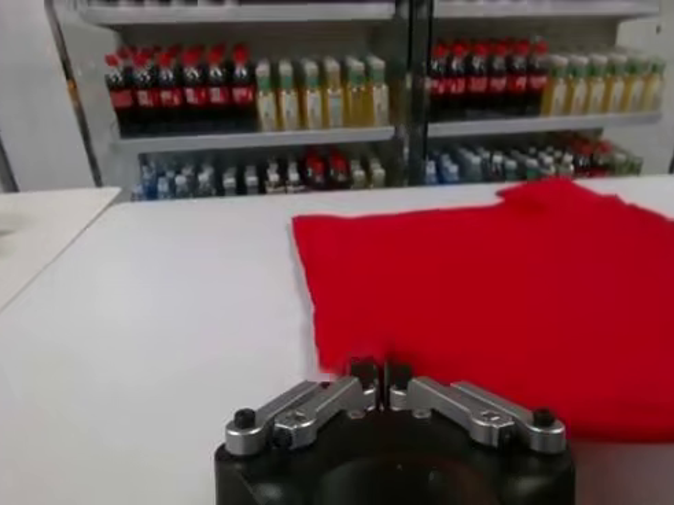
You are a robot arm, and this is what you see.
Prompt: Please give distance of the spot at <466, 111> from the shirt seen at <558, 302>. No need to be exact.
Response: around 1252mm

Prompt: In this image, which is closer: the shirt seen at <558, 302> or the spot at <354, 100>?
Response: the shirt seen at <558, 302>

Prompt: Checking: how far is the spot at <380, 249> from the spot at <207, 334>? No need to be exact.
Response: around 219mm

Prompt: Say the depth of the spot at <207, 334>. No need to be exact.
Response: around 415mm

